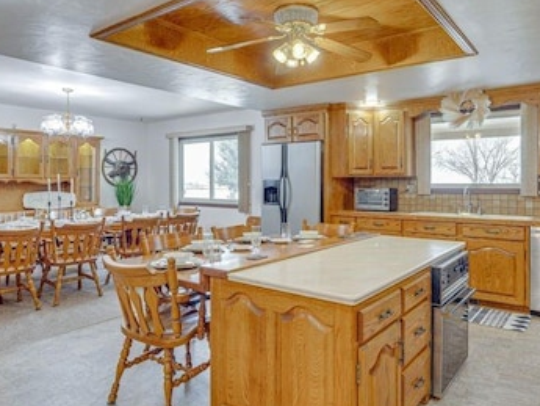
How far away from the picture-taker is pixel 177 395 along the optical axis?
266 centimetres

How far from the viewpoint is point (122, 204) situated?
757cm

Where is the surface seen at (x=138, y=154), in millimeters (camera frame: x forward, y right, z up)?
(8234, -2515, 951)

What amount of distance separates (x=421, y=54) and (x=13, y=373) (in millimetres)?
3734

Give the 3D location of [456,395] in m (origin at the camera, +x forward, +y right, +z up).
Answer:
(2.60, 1.12, -1.15)

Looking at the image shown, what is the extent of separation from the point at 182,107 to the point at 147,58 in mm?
3389

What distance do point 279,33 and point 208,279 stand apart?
1.81 metres

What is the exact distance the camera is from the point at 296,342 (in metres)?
1.89

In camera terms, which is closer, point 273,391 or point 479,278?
point 273,391

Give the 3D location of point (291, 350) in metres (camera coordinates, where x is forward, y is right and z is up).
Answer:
(1.91, 0.10, -0.64)

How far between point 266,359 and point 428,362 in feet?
3.57

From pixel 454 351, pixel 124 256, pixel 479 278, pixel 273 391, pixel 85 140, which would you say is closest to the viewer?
pixel 273 391

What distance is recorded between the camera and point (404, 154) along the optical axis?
4.96 metres

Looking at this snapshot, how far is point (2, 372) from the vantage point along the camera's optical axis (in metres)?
2.98

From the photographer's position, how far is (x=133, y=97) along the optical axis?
19.2 feet

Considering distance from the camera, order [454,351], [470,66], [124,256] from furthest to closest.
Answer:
[124,256] → [470,66] → [454,351]

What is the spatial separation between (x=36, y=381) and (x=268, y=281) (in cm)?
190

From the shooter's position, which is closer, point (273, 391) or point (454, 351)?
point (273, 391)

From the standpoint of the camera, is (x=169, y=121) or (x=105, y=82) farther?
(x=169, y=121)

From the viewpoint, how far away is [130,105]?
255 inches

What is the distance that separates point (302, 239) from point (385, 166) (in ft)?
6.73

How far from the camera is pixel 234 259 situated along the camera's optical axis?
8.45 feet

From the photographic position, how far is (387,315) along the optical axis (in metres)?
1.97
